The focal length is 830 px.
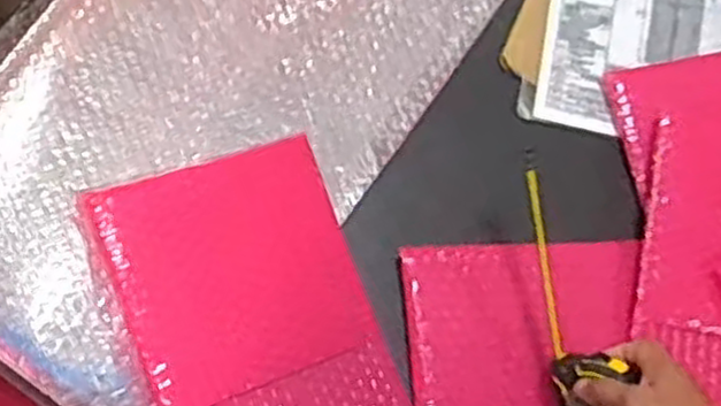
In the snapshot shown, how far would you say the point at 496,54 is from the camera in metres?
0.810

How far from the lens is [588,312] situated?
0.747 m

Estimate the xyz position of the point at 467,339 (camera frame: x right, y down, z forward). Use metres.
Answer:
(0.083, 0.113, 0.715)

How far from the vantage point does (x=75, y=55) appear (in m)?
0.619

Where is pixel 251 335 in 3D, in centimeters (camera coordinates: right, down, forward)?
(-8.7, 10.4, 65.2)

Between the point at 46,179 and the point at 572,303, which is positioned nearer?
the point at 46,179

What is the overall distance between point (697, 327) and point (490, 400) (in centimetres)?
17.3

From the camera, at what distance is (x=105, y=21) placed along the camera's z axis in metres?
0.635

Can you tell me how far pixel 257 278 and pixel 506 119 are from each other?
0.276 meters

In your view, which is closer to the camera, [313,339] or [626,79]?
[313,339]

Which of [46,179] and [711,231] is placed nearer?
[46,179]

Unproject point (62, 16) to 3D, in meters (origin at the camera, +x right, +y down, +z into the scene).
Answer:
(-0.227, -0.144, 0.618)

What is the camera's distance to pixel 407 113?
0.774 m

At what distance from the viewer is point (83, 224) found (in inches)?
24.24

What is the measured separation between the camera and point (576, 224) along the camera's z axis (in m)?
0.777

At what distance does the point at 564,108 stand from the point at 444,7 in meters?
0.138

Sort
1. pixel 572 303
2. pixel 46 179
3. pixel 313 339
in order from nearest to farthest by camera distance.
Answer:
pixel 46 179
pixel 313 339
pixel 572 303

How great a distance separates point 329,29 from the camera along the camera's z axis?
2.431ft

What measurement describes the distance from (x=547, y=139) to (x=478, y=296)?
15.5cm

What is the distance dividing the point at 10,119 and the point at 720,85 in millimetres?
588

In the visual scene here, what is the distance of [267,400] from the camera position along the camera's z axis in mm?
639

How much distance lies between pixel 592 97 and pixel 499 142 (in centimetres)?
9.4

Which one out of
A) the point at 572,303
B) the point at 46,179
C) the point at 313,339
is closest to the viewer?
the point at 46,179
